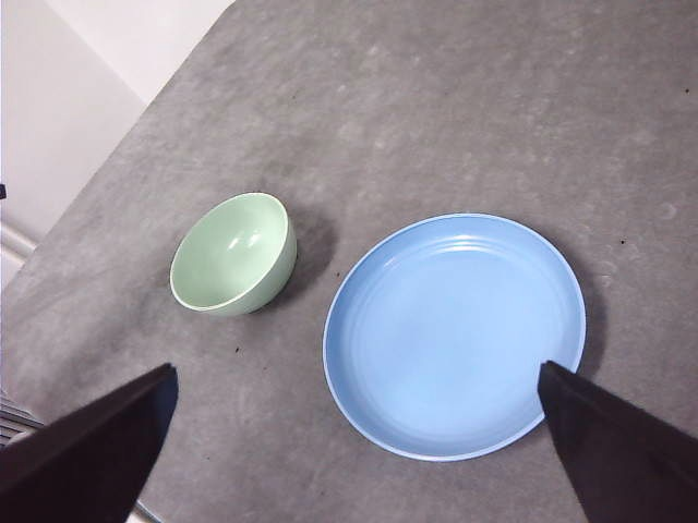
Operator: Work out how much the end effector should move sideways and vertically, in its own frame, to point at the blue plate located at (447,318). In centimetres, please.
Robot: To center the blue plate located at (447,318) on the tool axis, the gripper moves 7.1 cm to the right and 11.2 cm down.
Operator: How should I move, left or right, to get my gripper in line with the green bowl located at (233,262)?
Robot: Left.
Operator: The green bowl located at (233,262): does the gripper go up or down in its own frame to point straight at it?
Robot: In the gripper frame, the vertical direction toward the green bowl located at (233,262) is down.
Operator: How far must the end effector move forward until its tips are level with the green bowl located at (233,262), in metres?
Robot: Roughly 0.405 m ahead of the tips.
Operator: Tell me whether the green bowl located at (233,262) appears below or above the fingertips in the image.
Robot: The green bowl located at (233,262) appears above the fingertips in the image.
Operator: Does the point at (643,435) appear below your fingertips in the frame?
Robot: Yes.
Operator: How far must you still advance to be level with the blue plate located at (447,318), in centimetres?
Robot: Something like 24.2 cm.
